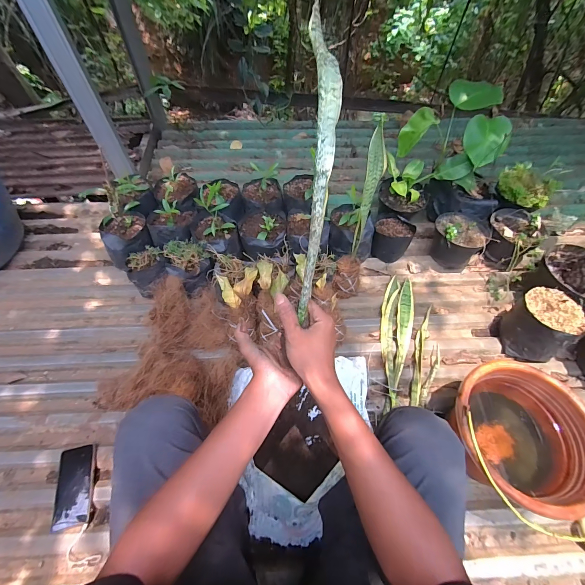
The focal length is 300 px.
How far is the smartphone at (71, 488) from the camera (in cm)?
69.1
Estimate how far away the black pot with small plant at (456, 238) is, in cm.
103.5
